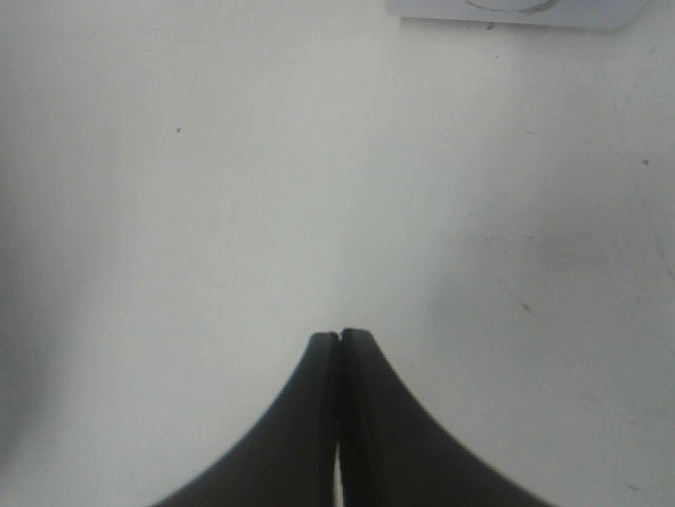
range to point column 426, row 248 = 23 cm
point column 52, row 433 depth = 25 cm
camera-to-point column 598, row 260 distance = 22 cm
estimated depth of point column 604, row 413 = 22 cm
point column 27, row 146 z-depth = 27 cm
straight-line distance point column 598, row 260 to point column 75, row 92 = 25 cm
